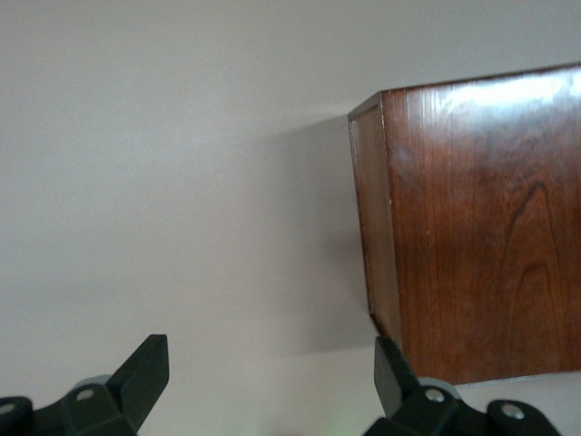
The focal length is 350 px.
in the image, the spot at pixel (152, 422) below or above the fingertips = below
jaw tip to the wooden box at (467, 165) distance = 302mm
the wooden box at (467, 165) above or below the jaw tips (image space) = above
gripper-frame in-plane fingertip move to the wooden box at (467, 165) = right: 191mm, up: 103mm
